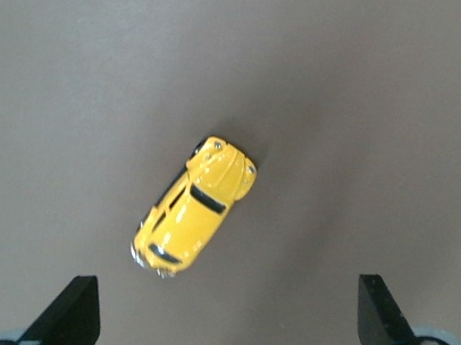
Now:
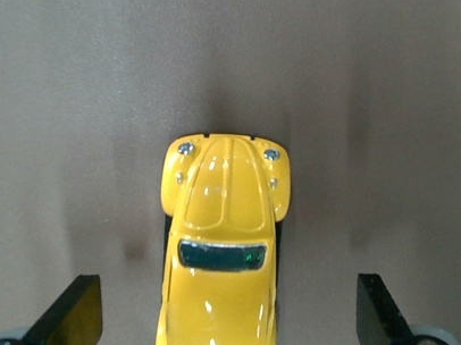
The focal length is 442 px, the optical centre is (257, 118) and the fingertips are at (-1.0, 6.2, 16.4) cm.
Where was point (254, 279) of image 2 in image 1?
[215, 219]
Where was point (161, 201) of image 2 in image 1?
[188, 161]
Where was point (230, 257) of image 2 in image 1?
[210, 203]
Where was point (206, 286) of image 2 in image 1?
[193, 209]
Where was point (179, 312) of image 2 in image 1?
[175, 214]
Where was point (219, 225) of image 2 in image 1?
[213, 187]
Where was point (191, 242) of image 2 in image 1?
[197, 186]
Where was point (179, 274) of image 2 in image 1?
[185, 197]
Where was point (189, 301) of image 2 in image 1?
[183, 211]
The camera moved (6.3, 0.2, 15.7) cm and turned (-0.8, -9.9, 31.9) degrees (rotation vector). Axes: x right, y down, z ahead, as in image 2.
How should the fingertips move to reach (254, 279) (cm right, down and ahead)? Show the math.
Match in image 1: (215, 219)
Lens distortion: small
Without the rotation = (215, 219) rotated by (0.8, 9.9, -31.9) degrees = (346, 200)
Parallax in x = 346 - 254 = 92 px
Pixels from centre = 346 - 257 = 89 px
Depth = (focal length * move right - pixels from centre * move ahead) / parallax = (442 * 6.3 - 89 * 15.7) / 92 = (2784.6 - 1397.3) / 92 = 1387.3 / 92 = 15.1 cm
Right of the camera = (x - centre x) * depth / focal length = (254 - 257) * 15.1 / 442 = -0.1 cm
Down from the camera = (y - centre y) * depth / focal length = (279 - 118) * 15.1 / 442 = 5.5 cm
Offset = (right, down, depth) - fingertips = (-0.1, 5.5, 15.1) - (-1.0, 6.2, 16.4) = (0.9, -0.7, -1.3) cm
Between the fingers? yes
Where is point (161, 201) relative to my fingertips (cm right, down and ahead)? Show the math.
Match in image 1: (188, 161)
Lens distortion: small
Without the rotation = (188, 161) rotated by (0.8, 9.9, -31.9) degrees = (292, 164)
Parallax in x = 292 - 161 = 131 px
Pixels from centre = 292 - 257 = 35 px
Depth = (focal length * move right - pixels from centre * move ahead) / parallax = (442 * 6.3 - 35 * 15.7) / 131 = (2784.6 - 549.5) / 131 = 2235.1 / 131 = 17.1 cm
Right of the camera = (x - centre x) * depth / focal length = (161 - 257) * 17.1 / 442 = -3.7 cm
Down from the camera = (y - centre y) * depth / focal length = (201 - 118) * 17.1 / 442 = 3.2 cm
Offset = (right, down, depth) - fingertips = (-3.7, 3.2, 17.1) - (-1.0, 6.2, 16.4) = (-2.7, -3.0, 0.7) cm
Between the fingers? no
